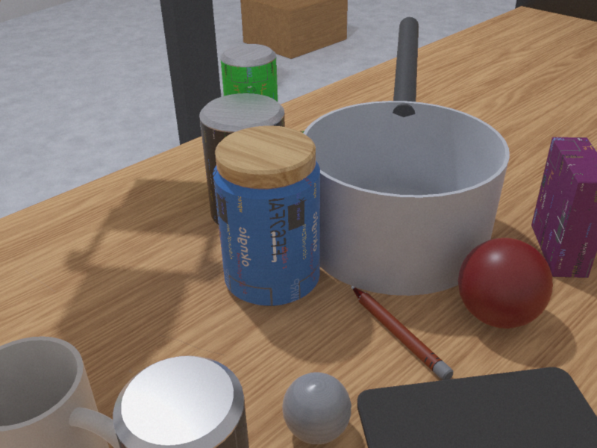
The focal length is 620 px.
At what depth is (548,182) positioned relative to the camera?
21.02 inches

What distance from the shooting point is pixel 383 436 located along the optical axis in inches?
15.14

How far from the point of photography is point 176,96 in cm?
202.9

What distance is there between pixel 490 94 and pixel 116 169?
4.856 feet

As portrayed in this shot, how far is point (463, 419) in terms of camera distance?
0.394m

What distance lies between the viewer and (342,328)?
474 mm

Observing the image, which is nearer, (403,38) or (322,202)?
(322,202)

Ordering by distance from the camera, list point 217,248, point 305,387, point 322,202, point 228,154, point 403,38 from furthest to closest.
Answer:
1. point 403,38
2. point 217,248
3. point 322,202
4. point 228,154
5. point 305,387

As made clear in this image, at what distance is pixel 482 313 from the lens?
448mm

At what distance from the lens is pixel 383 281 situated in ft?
1.635

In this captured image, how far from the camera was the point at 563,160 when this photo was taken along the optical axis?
0.501m

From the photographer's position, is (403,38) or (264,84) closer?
(264,84)

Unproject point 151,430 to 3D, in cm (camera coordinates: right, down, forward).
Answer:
(-5.7, 7.9, 24.1)

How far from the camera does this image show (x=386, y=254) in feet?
1.581

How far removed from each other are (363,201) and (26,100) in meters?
2.409

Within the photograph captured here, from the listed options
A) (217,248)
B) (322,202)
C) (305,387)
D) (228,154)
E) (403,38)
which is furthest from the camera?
(403,38)

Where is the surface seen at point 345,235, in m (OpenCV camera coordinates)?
(0.037, 0.009, 0.489)

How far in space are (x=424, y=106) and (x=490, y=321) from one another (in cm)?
22.3

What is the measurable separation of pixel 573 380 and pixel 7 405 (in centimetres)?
36.2

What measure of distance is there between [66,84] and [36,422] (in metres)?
2.585

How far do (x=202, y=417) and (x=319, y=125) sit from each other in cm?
35.7

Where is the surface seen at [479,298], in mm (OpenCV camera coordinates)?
(128, 53, 443)
